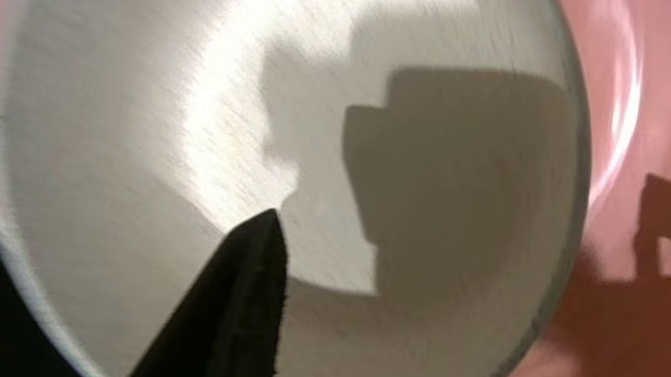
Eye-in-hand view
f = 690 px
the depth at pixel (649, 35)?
0.150 m.
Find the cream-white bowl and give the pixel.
(275, 171)
